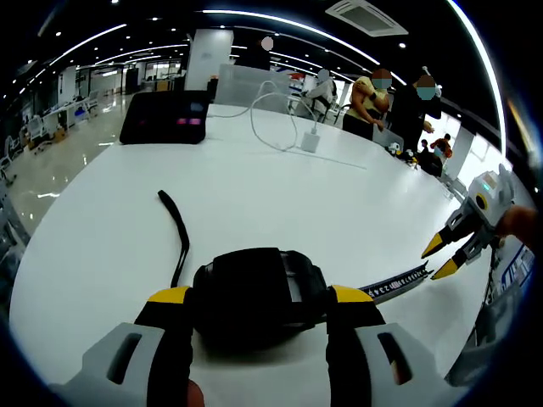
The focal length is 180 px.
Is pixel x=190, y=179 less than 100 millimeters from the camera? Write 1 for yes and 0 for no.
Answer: 0
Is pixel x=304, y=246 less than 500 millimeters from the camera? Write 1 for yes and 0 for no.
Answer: 1
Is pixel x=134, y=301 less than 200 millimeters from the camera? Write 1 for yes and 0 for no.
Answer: 1
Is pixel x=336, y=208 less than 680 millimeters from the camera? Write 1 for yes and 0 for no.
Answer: 1
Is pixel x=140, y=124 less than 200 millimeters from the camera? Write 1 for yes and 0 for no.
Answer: 0
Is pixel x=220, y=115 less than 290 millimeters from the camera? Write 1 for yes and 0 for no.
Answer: 0
